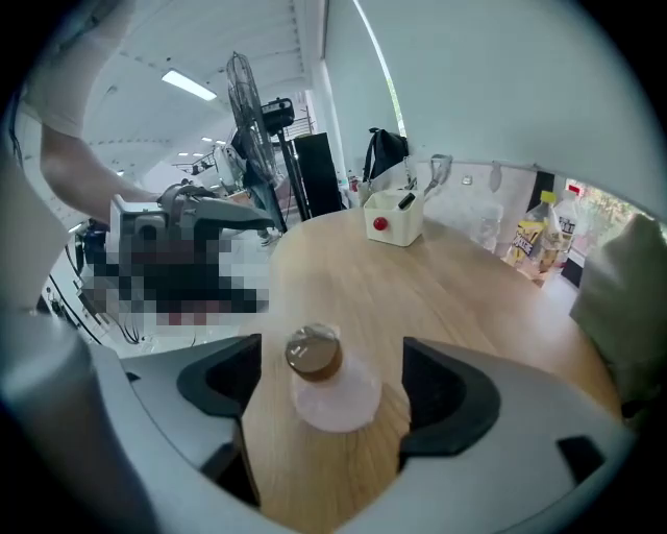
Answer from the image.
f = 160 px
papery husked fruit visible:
nope
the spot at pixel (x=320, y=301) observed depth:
25 cm
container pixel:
(x=330, y=387)
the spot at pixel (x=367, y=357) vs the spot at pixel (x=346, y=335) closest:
the spot at pixel (x=367, y=357)
